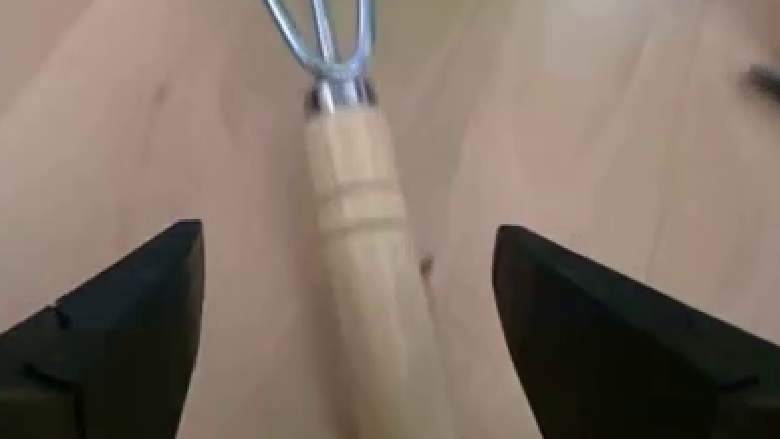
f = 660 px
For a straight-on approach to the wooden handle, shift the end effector 3 millimetres right and 7 millimetres down.
